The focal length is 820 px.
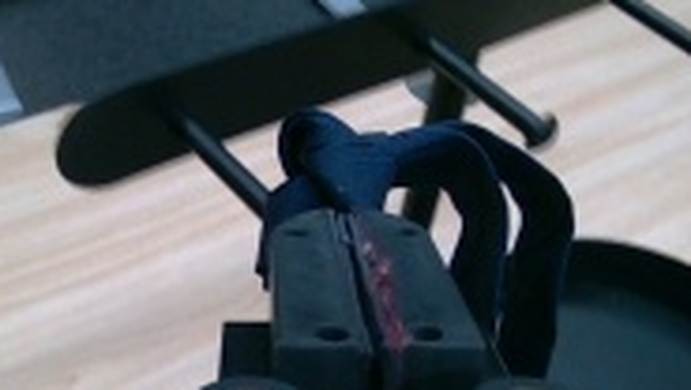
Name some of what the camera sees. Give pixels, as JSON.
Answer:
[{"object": "strap", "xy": [490, 181]}]

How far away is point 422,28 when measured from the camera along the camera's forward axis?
0.647 feet

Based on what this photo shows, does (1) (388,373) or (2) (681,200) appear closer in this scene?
(1) (388,373)

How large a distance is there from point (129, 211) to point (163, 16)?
133.3cm

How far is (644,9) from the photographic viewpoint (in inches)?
8.97

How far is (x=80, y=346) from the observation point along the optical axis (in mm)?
340

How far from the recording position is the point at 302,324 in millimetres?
82

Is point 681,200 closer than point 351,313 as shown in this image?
No

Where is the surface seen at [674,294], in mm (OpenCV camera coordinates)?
(147, 45, 382)

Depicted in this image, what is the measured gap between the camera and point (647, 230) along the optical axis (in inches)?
17.10

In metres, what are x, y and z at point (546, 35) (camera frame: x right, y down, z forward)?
(0.131, -0.105, 0.560)

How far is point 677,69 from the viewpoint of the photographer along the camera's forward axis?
0.55 metres

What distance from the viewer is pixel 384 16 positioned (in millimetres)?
187

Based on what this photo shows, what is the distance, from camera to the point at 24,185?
405 mm

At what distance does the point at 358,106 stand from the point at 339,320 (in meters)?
0.41

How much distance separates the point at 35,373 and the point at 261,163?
166 mm

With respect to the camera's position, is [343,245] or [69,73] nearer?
[343,245]
